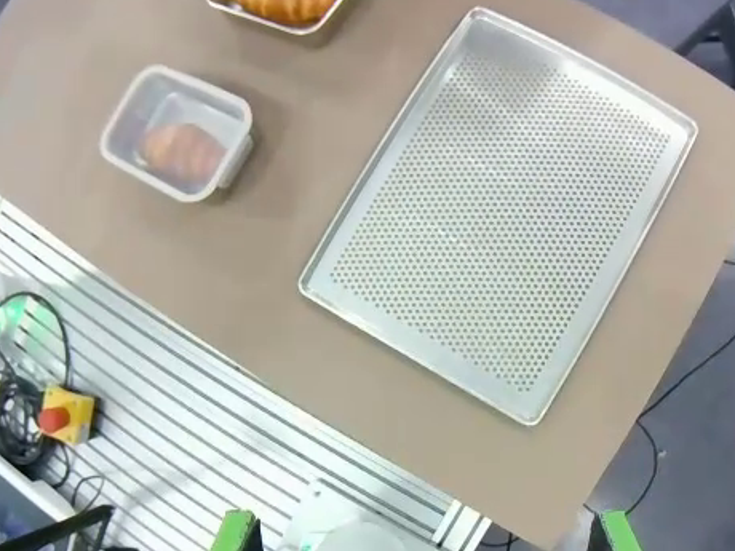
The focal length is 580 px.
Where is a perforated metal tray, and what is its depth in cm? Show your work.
Position in the image: (504, 205)
Edge pixels: (382, 139), (620, 279)
Span in the image = √((620 - 382)² + (279 - 139)²) = 276 px
Actual span ≈ 31.0 cm
Depth = focal length · actual span / span in the image = 580 · 31.0 / 276 = 65.1 cm
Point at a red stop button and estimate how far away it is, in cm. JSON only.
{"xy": [53, 419], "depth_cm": 72.9}
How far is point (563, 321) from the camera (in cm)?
61.9
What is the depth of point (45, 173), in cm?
67.9
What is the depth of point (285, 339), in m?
0.648
